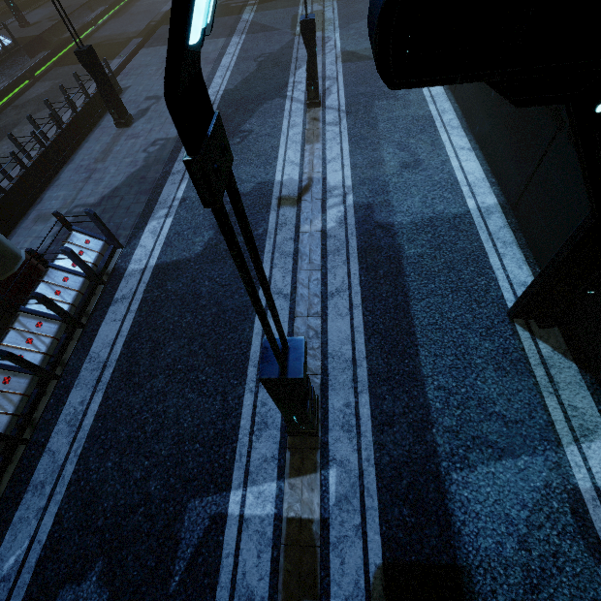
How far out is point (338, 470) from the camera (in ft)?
15.8

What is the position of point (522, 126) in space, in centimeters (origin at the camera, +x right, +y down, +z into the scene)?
(491, -383, 690)

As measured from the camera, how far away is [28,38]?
72.4 feet

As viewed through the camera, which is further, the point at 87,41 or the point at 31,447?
the point at 87,41

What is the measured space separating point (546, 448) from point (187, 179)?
10.7 meters

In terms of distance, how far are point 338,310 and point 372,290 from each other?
88 centimetres

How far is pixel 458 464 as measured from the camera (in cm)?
467

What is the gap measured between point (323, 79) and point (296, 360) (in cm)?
1367

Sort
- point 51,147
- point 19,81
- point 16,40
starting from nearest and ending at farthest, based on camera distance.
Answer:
point 51,147, point 19,81, point 16,40

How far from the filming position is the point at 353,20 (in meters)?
16.4

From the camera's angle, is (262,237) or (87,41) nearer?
(262,237)

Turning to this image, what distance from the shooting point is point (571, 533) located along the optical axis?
409 centimetres

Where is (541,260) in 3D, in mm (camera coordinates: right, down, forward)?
(4938, -820, 6384)

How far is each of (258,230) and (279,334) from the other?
5.57m

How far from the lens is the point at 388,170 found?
352 inches

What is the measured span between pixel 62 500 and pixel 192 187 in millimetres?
8119

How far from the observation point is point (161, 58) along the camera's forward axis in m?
16.5

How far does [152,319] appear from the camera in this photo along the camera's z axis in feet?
22.5

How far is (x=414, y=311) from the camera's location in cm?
624

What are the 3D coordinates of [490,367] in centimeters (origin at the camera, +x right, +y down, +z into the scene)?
(334, 118, 544)

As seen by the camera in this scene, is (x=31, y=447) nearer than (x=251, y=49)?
Yes

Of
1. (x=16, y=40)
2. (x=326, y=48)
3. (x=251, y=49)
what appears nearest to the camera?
(x=326, y=48)

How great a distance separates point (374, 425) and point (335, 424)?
638 mm
